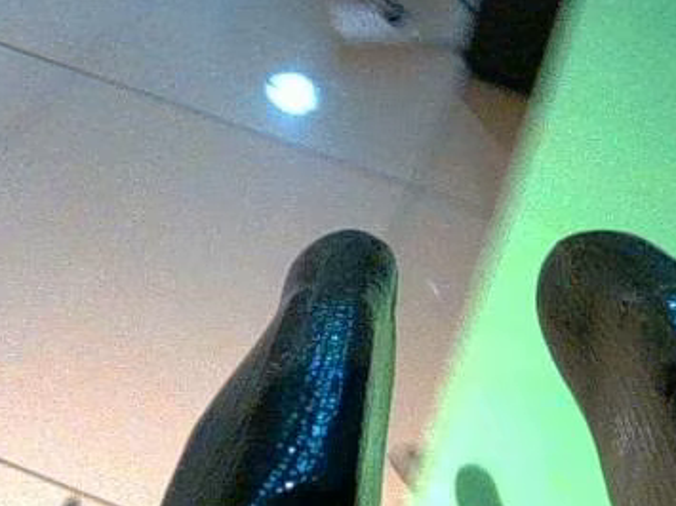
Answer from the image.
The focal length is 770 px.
What distance is the spot at (59, 489) from the camera at?
=> About 0.771 metres.
How far is the spot at (374, 198) from the spot at (659, 436)?
=> About 0.922 metres.
Is the spot at (467, 360) less than 0.1 metres out from the lens? Reply YES or NO.
=> NO.
I need to know: is the spot at (374, 198) over 1.4 metres from the camera? Reply YES or NO.
=> NO.
Is the spot at (326, 151) further back in the scene than the spot at (659, 436)? Reply YES or NO.
=> YES.
How far away from the viewer does the spot at (33, 389) sit?
=> About 0.827 metres.
What's the length of the vector from the spot at (33, 389) to the spot at (326, 151)?
=> About 0.448 metres.
Find the distance between the spot at (366, 200) and the spot at (59, 489).
=> About 0.467 metres.
